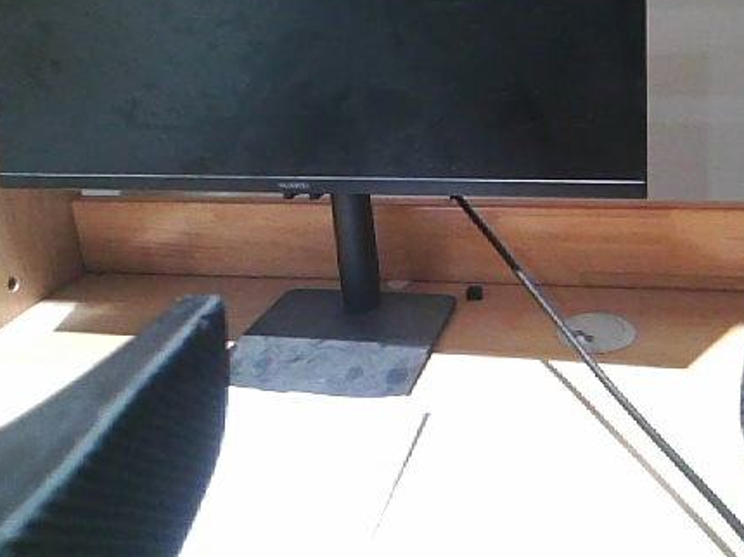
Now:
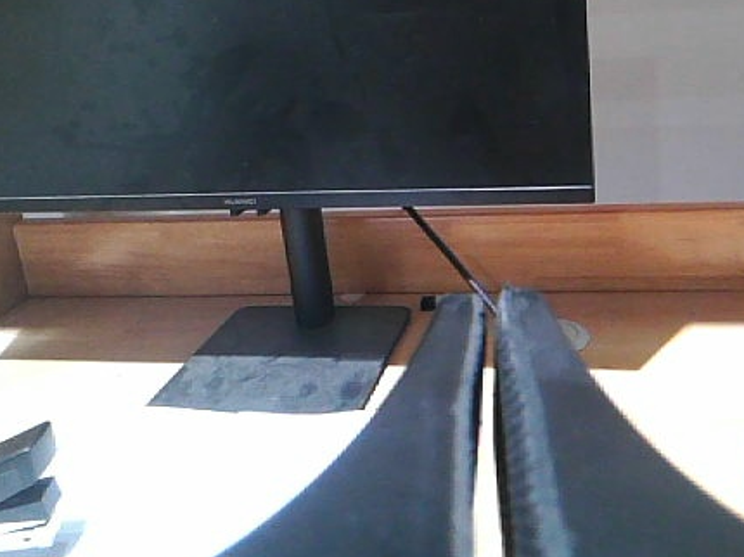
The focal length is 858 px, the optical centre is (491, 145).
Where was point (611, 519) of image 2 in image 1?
on the gripper
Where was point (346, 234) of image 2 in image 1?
[395, 221]
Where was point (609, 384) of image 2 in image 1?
[656, 382]
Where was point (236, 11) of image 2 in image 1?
out of view
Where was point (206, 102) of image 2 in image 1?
[264, 87]
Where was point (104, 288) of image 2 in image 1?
[158, 265]
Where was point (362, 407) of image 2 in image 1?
[408, 393]
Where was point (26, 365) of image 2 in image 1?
[82, 338]
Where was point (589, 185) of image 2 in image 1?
[641, 181]
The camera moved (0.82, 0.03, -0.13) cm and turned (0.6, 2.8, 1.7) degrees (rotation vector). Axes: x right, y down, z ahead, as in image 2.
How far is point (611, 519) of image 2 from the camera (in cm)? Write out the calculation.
Same point in image 1: it moves with the camera, so can't triangulate
Depth by eye: about 6.7 cm
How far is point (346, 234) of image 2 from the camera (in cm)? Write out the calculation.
Same point in image 1: (395, 221)
Lens distortion: small
With the camera's turn undone = (395, 221) rotated by (-0.6, -2.8, -1.7) degrees = (355, 234)
Parallax in x = 355 - 346 = 9 px, too small to triangulate
Depth by eye: about 84.6 cm
